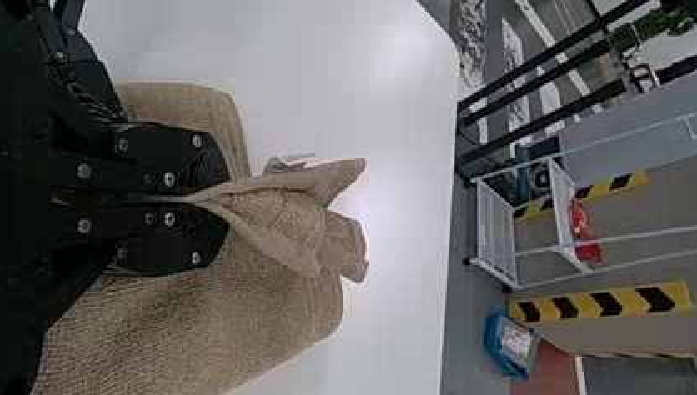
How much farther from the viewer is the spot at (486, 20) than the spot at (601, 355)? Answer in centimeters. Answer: Roughly 114 centimetres farther from the camera.
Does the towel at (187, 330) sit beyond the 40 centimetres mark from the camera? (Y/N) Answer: N
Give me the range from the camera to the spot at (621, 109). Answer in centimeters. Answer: Close to 211 centimetres.
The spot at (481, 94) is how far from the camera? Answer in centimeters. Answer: The camera is 198 centimetres from the spot at (481, 94).
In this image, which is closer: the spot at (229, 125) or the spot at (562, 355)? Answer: The spot at (229, 125), it seems.
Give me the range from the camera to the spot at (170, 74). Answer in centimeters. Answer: It's about 30 centimetres away.
